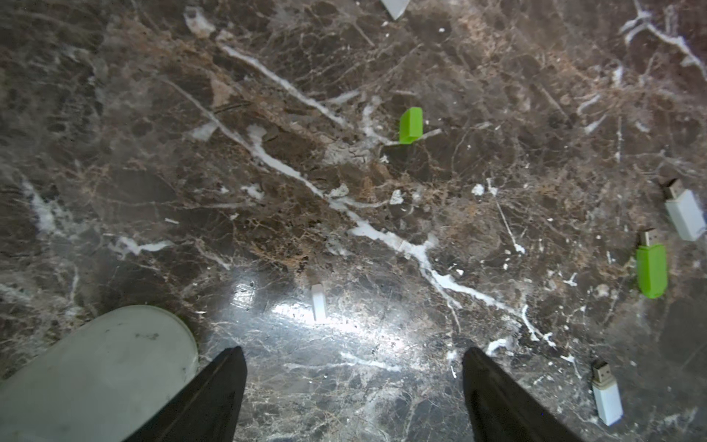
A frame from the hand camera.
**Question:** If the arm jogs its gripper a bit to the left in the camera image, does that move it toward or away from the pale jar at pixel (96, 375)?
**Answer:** Toward

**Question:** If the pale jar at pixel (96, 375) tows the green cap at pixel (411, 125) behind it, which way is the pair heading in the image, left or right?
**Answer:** Left

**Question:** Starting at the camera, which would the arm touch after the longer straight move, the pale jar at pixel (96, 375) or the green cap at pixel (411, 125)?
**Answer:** The green cap

